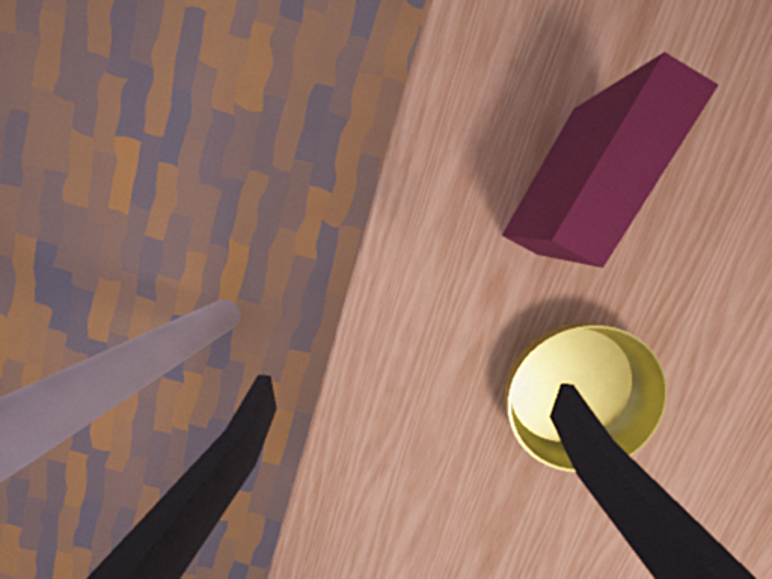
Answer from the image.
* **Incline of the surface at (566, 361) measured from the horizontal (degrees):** 0 degrees
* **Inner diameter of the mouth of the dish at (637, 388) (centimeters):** 10.8 centimeters
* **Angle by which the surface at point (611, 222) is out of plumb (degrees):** 90 degrees
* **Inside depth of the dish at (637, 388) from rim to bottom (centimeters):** 2.4 centimeters
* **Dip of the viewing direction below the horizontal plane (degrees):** 80 degrees
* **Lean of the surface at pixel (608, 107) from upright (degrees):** 0 degrees
